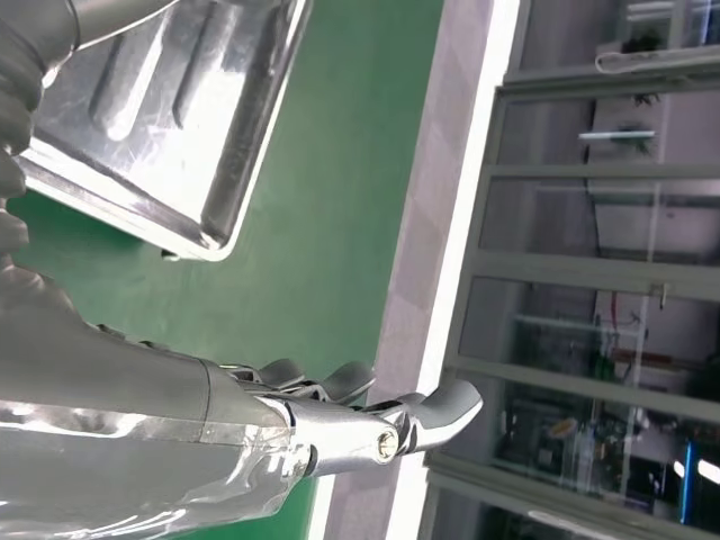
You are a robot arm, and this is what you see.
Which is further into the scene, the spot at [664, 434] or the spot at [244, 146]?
the spot at [664, 434]
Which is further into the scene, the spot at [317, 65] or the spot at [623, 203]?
the spot at [623, 203]
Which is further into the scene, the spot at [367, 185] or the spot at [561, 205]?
the spot at [561, 205]
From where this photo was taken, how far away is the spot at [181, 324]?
around 410 millimeters
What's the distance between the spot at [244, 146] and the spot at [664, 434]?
around 2781 millimeters
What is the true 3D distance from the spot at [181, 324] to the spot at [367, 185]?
around 321 millimeters
